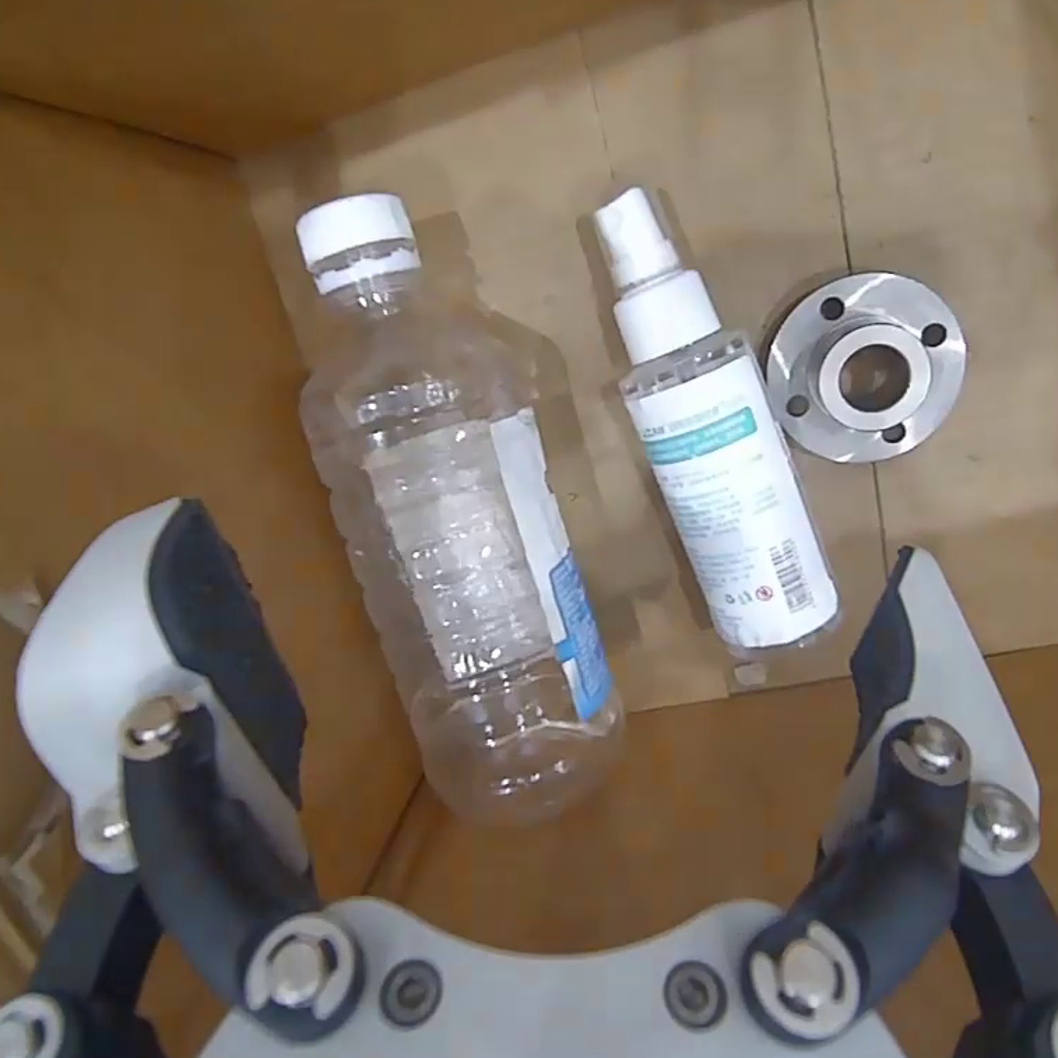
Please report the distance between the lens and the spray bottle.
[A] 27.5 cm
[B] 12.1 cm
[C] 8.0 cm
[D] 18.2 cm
D
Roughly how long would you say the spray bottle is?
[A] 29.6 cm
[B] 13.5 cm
B
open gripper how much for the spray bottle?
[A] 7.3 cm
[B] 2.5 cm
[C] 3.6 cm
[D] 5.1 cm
C
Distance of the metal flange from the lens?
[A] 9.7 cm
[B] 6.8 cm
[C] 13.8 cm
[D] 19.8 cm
D
